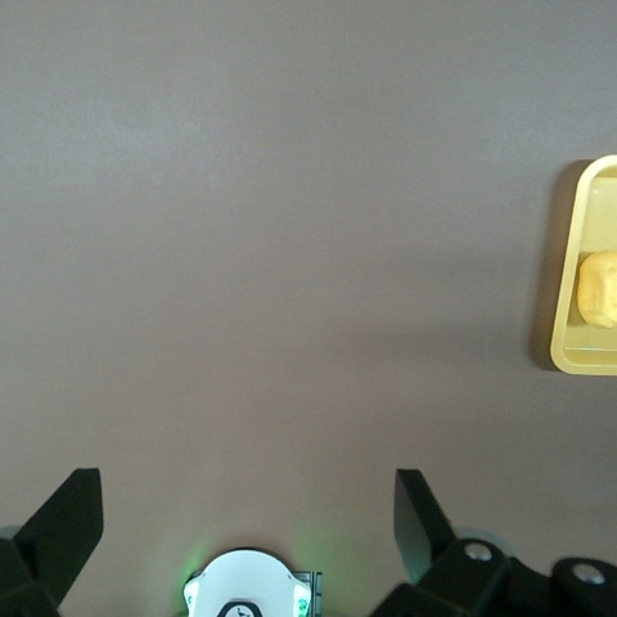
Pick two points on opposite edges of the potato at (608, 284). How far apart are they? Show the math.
Physical span: about 9.1 cm
Opposite edges: (608, 251), (608, 328)
Span in pixels = 328 - 251 = 77 px
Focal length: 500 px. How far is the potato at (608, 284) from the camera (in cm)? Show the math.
Depth = focal length * physical span / span in pixels = 500 * 9.1 / 77 = 59.1 cm
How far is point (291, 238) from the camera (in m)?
0.60
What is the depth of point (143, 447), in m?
0.68
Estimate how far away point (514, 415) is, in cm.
65.3
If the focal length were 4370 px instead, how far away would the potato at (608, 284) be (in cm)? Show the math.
Depth = focal length * physical span / span in pixels = 4370 * 9.1 / 77 = 516.5 cm
